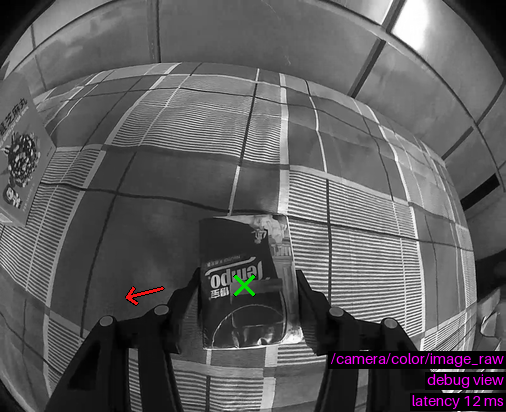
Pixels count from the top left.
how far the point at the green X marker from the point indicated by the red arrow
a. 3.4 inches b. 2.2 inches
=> a
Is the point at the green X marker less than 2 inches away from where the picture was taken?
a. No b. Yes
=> a
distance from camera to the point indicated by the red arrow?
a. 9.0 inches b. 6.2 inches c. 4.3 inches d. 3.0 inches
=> c
